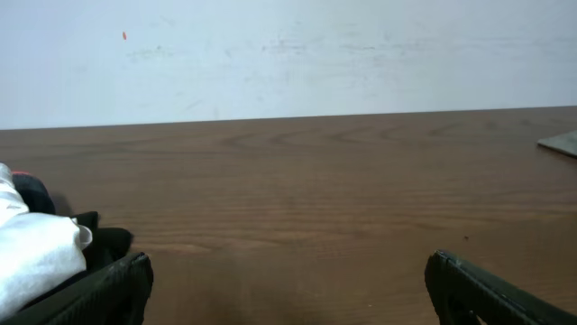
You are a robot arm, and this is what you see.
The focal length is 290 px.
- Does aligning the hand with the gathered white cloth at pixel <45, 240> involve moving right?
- no
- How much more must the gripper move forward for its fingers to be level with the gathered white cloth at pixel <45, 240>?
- Roughly 3.6 in ahead of the tips.
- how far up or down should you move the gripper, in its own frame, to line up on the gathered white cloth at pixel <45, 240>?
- The gripper should go 2.8 in down.
